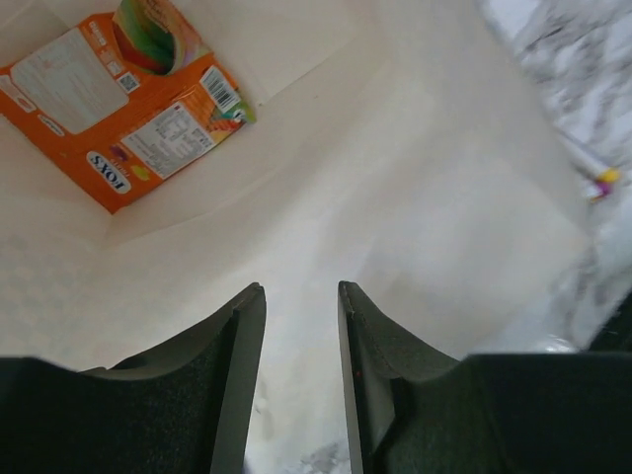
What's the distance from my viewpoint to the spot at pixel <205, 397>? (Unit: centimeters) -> Approximately 6.8 cm.
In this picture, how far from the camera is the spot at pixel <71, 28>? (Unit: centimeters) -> It's about 26.3 cm away.
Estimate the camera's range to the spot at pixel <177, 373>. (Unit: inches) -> I'd estimate 2.5 in.
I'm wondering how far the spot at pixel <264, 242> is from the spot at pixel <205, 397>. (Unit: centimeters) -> roughly 24.2 cm
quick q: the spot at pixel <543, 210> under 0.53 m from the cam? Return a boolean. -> true
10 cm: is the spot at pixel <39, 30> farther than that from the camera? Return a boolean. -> true
